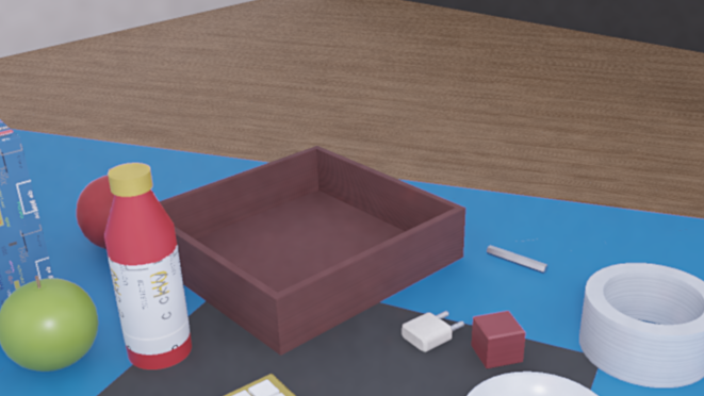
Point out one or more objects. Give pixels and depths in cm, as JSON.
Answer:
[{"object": "plug", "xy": [428, 331], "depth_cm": 63.4}, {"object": "cube", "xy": [497, 339], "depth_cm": 60.0}]

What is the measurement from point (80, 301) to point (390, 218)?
33.3 cm

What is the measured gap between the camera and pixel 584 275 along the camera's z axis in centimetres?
73.4

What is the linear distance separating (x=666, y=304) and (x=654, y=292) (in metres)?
0.01

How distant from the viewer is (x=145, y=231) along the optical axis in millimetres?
575

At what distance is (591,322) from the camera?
60.8 cm

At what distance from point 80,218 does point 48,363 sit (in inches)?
7.95

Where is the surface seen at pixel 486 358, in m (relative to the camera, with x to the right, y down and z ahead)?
(0.104, 0.124, 0.608)

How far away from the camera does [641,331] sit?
57.1cm

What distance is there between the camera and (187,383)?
0.60 m

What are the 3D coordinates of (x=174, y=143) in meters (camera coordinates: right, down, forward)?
(-0.635, -0.195, 2.835)

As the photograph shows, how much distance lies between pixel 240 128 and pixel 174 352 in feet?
7.80

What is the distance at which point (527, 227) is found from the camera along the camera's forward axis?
2.694 ft

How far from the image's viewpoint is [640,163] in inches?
101.45

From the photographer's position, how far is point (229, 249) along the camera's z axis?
786 mm

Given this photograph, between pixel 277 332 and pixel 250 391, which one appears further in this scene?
pixel 277 332

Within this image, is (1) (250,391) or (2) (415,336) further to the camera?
(2) (415,336)
